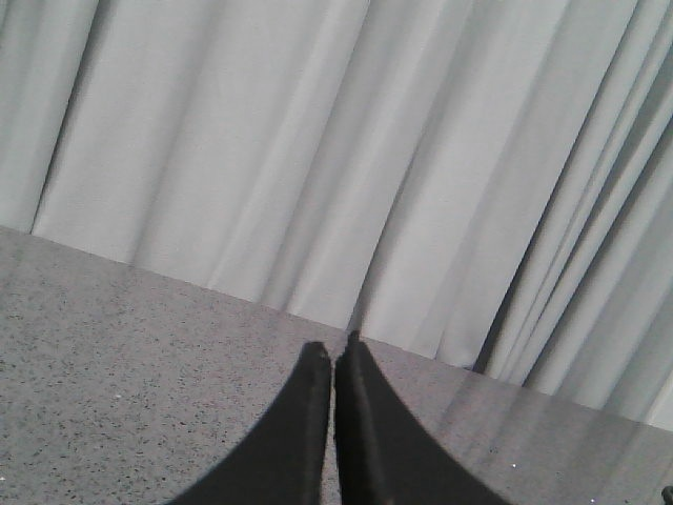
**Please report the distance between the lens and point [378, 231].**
Somewhere near 70.3cm.

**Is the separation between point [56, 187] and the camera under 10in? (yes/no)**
no

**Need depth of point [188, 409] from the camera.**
I'd say 39.9cm.

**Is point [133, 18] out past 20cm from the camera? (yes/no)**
yes

